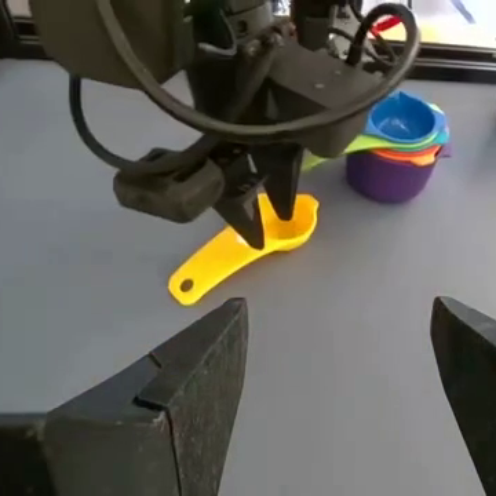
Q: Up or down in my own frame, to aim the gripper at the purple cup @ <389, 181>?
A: For pointing at the purple cup @ <389, 181>, the required vertical shift in the tool frame is down.
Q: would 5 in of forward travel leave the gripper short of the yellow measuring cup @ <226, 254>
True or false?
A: True.
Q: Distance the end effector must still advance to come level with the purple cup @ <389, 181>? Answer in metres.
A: 0.292 m forward.
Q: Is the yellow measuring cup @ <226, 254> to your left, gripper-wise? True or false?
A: True.
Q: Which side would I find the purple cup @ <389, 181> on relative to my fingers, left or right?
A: Should be right.
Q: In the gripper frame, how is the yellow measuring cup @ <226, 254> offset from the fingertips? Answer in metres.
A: It's 0.073 m left, 0.065 m down and 0.216 m forward in the gripper's frame.
